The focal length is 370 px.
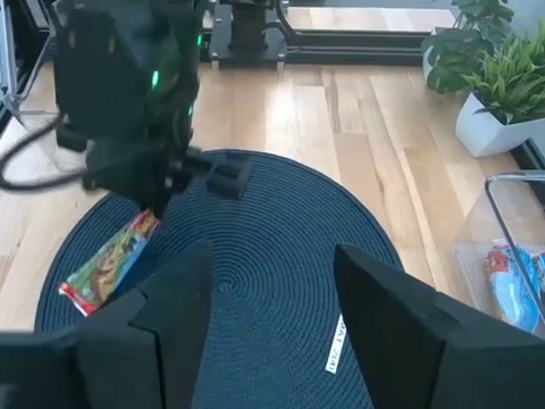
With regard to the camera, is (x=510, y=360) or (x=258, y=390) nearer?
(x=510, y=360)

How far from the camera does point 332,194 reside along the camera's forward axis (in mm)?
463

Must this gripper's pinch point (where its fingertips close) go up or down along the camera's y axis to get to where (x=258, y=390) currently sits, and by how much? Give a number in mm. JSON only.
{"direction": "down", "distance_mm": 148}

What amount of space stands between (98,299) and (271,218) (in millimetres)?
206

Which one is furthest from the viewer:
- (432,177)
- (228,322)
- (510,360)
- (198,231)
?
(432,177)

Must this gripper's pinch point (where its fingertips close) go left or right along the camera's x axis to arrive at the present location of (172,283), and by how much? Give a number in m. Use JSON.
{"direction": "left", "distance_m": 0.021}

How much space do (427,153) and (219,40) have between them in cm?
36.9

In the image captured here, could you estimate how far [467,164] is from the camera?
513 millimetres

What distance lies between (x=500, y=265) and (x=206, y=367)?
317 millimetres

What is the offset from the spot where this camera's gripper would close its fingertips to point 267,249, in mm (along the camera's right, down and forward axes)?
(-7, 32, 301)

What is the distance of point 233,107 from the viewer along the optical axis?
54.9 cm

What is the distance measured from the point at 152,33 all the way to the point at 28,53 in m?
0.496

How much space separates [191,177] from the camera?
340 mm

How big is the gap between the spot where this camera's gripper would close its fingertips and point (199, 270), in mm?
31

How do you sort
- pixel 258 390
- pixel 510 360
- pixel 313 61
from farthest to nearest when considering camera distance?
pixel 313 61
pixel 258 390
pixel 510 360

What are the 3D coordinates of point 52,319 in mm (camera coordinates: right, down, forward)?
(-218, 115, 343)

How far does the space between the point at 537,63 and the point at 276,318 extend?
395mm

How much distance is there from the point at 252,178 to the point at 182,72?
8.82 inches

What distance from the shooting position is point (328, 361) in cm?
34.7

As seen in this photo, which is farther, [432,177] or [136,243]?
[432,177]

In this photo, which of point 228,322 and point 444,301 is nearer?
point 444,301

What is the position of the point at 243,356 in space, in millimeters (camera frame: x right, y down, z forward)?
(-28, 142, 342)

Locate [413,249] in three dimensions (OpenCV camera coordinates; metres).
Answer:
(0.158, 0.051, 0.429)

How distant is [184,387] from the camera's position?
0.075m

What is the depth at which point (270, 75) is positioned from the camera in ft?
1.966

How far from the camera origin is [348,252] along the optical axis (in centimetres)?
10.0

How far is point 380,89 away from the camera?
0.596 metres
